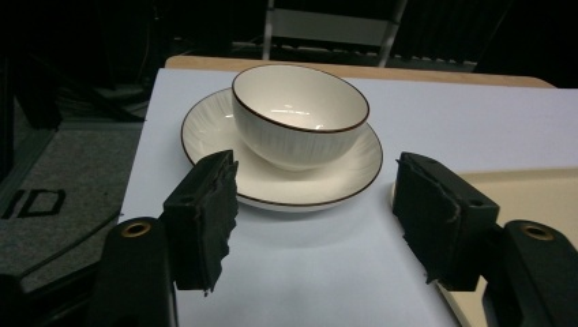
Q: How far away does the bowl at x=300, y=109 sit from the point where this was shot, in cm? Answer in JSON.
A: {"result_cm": 30.4}
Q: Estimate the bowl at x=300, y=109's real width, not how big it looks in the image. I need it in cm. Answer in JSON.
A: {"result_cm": 10.7}
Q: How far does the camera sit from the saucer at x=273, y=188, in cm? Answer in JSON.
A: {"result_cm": 24.7}
